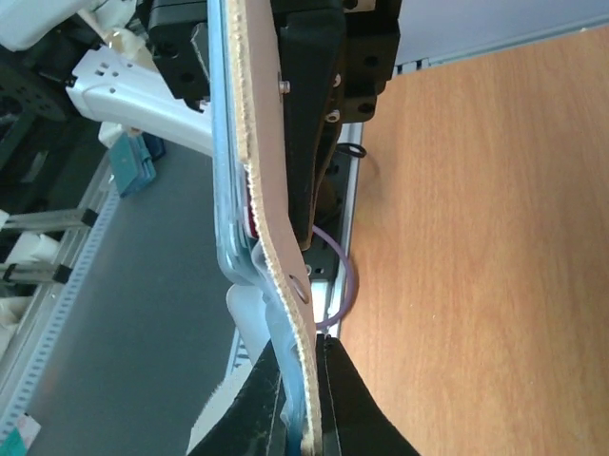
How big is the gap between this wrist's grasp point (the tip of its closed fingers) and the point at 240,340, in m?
0.37

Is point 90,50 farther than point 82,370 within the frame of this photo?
No

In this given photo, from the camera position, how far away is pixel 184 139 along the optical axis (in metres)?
0.38

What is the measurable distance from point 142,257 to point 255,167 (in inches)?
22.85

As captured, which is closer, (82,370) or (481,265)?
(481,265)

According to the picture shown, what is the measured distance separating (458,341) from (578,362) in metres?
0.09

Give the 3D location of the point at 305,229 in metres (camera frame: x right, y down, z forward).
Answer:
(0.001, 0.001, 0.129)

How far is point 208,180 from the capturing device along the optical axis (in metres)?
0.62

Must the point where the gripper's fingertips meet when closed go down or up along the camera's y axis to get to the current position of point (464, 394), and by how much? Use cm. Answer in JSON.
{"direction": "down", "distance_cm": 11.5}

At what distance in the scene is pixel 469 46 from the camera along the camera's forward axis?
0.58 meters

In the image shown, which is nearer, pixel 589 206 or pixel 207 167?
pixel 589 206

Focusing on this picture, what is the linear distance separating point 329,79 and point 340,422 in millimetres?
103

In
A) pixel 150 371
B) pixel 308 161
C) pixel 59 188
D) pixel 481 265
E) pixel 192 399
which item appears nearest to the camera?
pixel 308 161

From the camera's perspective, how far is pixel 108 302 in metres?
0.58

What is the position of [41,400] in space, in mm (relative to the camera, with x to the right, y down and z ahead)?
(-377, 254, 536)

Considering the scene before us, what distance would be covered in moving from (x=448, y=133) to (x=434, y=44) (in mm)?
218

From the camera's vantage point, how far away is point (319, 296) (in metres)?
0.43

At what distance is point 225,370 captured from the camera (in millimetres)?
435

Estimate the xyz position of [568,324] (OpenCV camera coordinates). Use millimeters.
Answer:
(229, 85, 318)

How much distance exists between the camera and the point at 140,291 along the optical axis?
1.839 ft

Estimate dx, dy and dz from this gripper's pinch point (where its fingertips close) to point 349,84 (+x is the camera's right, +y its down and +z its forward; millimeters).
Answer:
(21, -99, 76)

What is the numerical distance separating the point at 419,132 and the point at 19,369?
2.318 ft

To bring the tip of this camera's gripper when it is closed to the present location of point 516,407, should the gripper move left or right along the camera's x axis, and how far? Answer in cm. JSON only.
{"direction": "right", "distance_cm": 17.7}

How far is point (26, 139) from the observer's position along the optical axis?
3.12 m

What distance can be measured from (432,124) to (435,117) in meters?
0.01

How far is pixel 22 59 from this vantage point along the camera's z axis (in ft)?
1.10

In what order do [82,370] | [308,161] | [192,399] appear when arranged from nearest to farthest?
1. [308,161]
2. [192,399]
3. [82,370]
